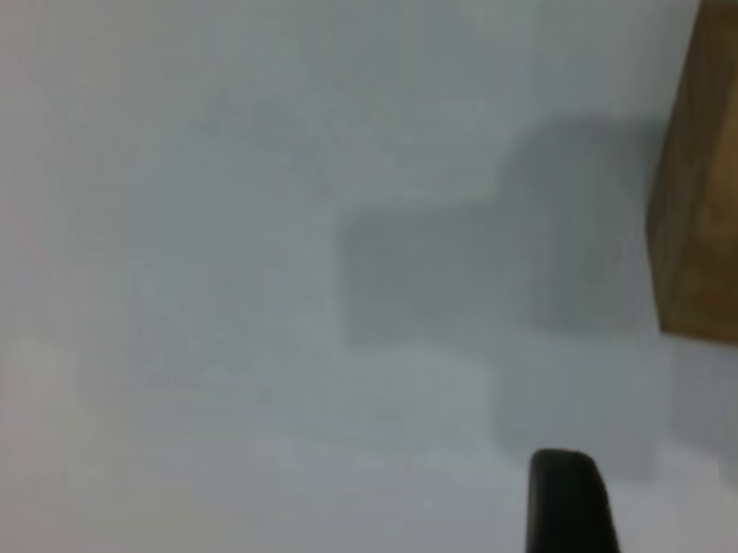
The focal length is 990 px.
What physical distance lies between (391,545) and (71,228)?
3.06 inches

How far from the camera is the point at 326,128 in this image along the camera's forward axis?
0.475 ft

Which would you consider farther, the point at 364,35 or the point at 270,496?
the point at 270,496

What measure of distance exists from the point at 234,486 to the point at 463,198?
0.228 ft

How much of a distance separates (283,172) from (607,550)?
0.08 metres

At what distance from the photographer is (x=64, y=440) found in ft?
0.59

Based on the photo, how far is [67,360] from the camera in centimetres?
17.2

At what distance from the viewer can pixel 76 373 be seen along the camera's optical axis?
0.17 metres

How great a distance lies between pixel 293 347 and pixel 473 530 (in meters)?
0.05

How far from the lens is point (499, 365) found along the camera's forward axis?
158mm

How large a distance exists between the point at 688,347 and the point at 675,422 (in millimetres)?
14

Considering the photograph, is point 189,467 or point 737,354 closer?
point 737,354

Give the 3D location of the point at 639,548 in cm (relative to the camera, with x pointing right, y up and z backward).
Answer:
(4.5, -4.6, -16.9)

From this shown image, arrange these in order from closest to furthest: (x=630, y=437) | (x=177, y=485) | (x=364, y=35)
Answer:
(x=364, y=35) → (x=630, y=437) → (x=177, y=485)

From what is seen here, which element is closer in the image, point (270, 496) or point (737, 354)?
point (737, 354)

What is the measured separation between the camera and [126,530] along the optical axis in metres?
0.19

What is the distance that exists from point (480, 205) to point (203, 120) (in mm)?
43

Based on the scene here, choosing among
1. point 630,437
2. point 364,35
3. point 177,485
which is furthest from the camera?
point 177,485

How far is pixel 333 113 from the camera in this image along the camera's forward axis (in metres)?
0.14

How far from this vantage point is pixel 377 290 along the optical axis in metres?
0.16

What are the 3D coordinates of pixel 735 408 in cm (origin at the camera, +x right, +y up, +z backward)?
(5.7, -2.0, -15.4)

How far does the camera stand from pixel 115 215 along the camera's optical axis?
0.517 feet

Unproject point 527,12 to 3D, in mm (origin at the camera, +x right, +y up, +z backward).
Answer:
(21, 35, -132)
